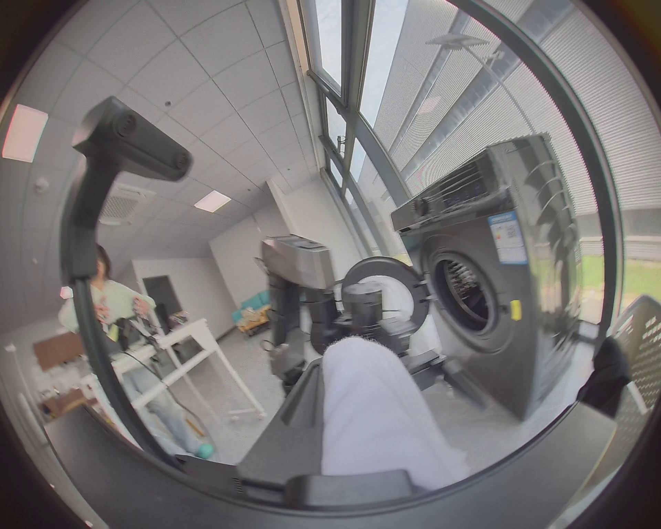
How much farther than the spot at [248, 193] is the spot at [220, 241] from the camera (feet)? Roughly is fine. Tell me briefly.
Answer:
By about 3 ft.
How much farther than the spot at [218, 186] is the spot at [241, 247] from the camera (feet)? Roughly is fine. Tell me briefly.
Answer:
By about 6 ft.
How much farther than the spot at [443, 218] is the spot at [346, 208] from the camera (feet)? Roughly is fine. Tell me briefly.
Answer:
By about 13 ft.
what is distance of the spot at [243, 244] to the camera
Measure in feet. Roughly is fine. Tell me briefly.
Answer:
Depth: 16 ft.
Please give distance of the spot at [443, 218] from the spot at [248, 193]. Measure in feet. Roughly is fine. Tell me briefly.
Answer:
It's about 14 ft.
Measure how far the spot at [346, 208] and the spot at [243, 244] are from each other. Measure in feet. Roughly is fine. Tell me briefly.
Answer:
They're about 10 ft apart.
